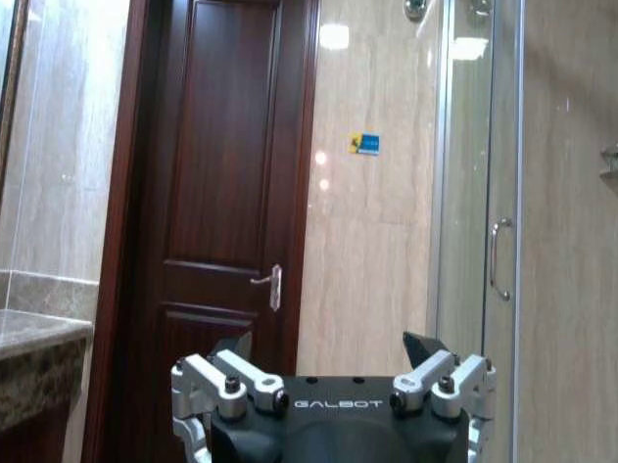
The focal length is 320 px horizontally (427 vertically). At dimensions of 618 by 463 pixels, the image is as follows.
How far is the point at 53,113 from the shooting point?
1.331 m

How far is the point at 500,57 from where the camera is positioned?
0.916 m

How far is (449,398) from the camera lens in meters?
0.114

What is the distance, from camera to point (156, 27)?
139.0 centimetres

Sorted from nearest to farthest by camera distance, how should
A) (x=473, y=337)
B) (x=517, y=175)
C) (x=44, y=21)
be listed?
1. (x=517, y=175)
2. (x=473, y=337)
3. (x=44, y=21)

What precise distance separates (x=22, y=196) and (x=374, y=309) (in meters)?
1.460

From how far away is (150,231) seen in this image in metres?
1.368

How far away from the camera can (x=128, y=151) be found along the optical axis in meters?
1.277

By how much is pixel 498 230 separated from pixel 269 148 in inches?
35.16

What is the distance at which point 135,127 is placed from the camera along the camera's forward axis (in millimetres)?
1302

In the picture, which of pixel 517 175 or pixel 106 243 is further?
pixel 106 243

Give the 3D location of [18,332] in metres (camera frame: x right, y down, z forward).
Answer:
(-0.927, 0.242, 1.015)

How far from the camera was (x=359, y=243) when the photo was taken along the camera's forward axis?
1.223m

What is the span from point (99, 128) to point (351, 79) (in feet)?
3.414

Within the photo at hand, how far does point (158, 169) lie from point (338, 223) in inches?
31.67

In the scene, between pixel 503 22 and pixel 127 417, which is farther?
pixel 127 417

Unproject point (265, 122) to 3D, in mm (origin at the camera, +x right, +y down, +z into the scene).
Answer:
(-186, -350, 1379)

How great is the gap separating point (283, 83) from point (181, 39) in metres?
0.492

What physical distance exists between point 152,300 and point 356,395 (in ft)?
4.618

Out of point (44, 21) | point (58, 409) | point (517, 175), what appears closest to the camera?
point (517, 175)

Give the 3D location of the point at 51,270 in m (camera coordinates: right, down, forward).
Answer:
(-1.029, 0.118, 1.271)

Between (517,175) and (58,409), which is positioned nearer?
(517,175)

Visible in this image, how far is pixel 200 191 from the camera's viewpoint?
1.373 m
